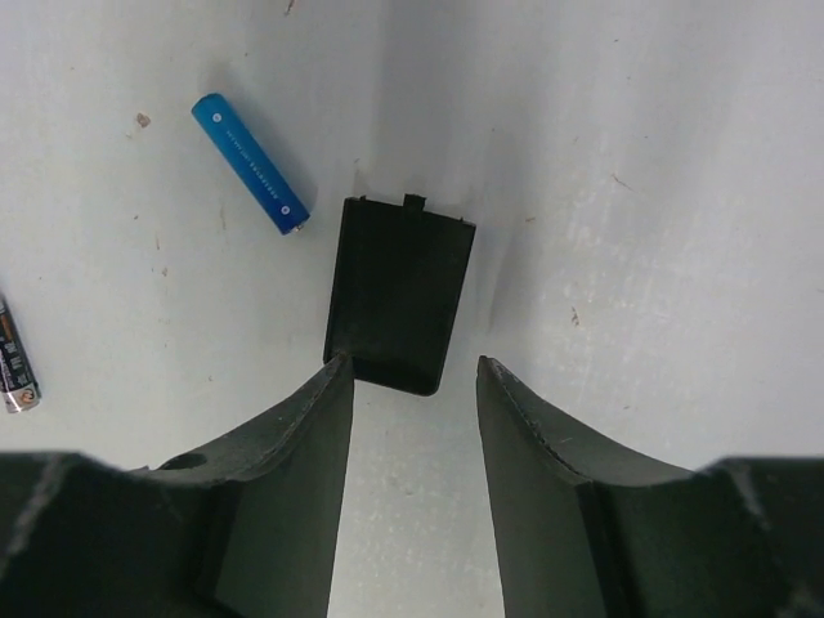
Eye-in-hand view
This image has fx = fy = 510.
If the robot pushed the dark battery at x=18, y=385 sideways toward the blue battery at x=213, y=112, would it push to the left or right, as seen by the camera?
=> Right
If this image were shown on a transparent display and viewed from its back, is the dark battery at x=18, y=385 to the right or left of the blue battery at x=213, y=112?
=> Right
